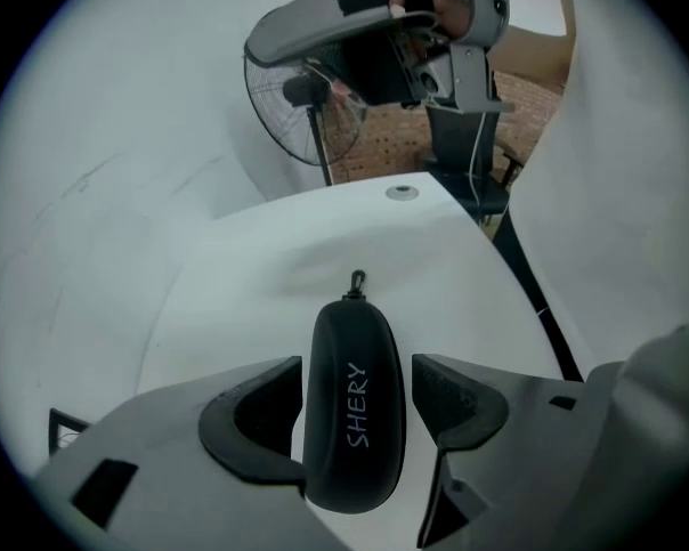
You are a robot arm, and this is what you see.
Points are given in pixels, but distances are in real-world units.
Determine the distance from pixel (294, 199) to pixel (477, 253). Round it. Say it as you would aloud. Thirty-eight centimetres
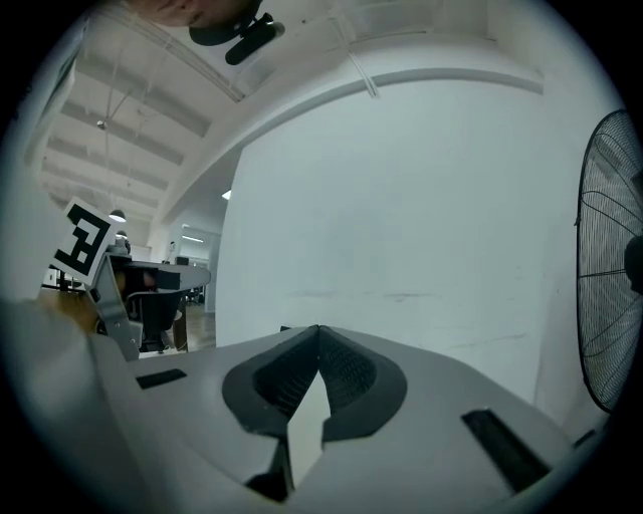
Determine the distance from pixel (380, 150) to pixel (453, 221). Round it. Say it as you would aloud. Thirty-seven centimetres
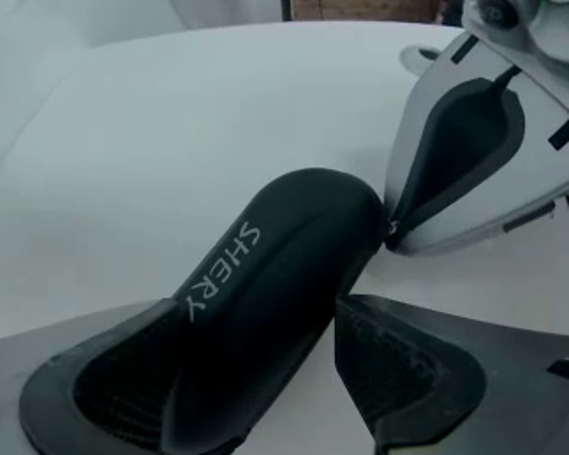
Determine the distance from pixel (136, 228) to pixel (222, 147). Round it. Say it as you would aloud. Ten centimetres
